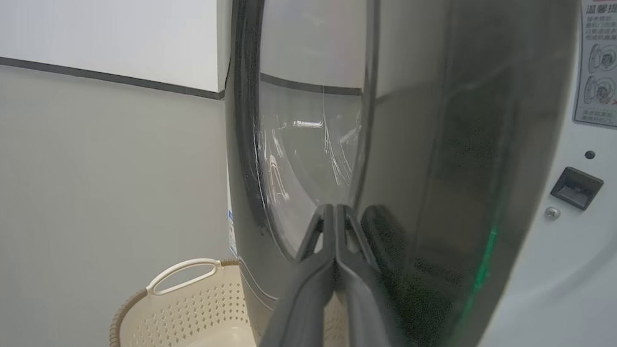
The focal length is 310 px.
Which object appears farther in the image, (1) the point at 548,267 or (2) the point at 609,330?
(1) the point at 548,267

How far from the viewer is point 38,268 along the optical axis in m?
0.585

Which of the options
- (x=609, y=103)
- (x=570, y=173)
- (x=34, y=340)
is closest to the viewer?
(x=609, y=103)

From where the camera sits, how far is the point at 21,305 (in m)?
0.519

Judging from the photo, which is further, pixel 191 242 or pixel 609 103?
pixel 191 242

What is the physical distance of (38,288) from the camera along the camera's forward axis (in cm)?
55.0

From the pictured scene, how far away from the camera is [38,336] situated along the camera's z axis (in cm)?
48.3

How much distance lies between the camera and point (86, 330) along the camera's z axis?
0.505 m

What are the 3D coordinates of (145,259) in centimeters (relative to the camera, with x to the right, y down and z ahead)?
(-33.2, 17.5, 64.6)

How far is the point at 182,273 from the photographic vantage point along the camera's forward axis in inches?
18.90

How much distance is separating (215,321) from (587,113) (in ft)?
1.844

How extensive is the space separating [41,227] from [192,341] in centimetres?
43.7

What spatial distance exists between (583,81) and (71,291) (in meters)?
0.743

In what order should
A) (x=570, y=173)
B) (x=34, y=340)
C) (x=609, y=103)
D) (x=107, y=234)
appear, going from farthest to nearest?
(x=107, y=234) → (x=34, y=340) → (x=570, y=173) → (x=609, y=103)

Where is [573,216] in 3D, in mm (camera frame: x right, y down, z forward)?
(148, 24, 163)

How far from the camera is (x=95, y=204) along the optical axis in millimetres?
755

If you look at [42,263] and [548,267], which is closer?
[548,267]

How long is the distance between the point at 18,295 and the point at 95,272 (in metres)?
0.117

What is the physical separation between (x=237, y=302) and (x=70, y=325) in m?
0.267

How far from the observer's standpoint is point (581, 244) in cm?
16.0

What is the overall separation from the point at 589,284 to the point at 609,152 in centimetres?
7.0

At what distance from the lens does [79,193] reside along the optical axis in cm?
77.1

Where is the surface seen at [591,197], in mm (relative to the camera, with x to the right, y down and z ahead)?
(152, 13, 154)
